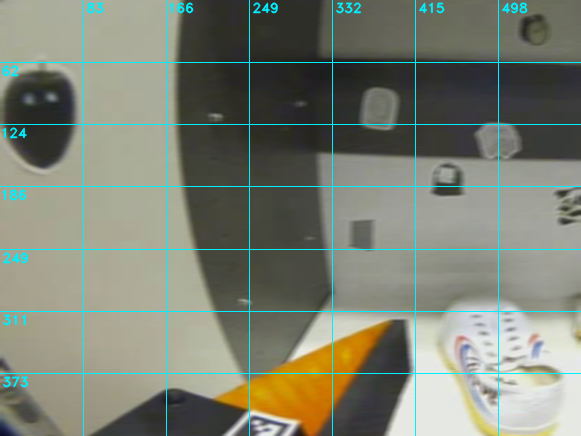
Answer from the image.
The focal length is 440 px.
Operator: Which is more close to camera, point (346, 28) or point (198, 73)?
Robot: point (198, 73)
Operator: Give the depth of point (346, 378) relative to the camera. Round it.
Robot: ~0.13 m
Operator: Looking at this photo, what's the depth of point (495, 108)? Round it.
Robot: ~0.44 m
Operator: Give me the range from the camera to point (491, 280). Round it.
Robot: ~0.54 m
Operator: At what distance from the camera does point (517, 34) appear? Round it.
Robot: ~0.39 m
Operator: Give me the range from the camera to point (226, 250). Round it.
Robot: ~0.36 m
